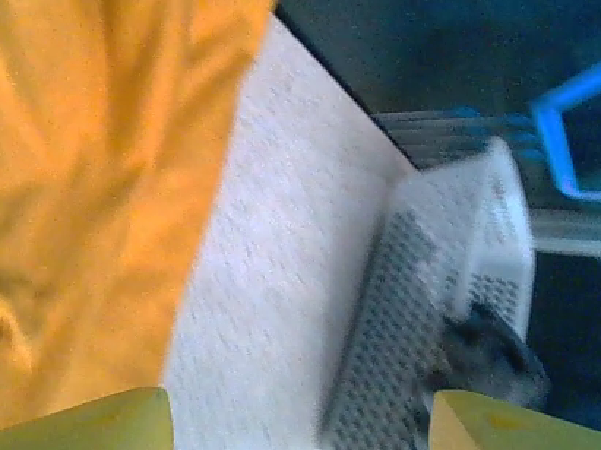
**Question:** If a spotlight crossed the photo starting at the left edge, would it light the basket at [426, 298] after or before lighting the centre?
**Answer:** after

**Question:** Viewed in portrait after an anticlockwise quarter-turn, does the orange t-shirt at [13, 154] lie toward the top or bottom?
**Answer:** bottom

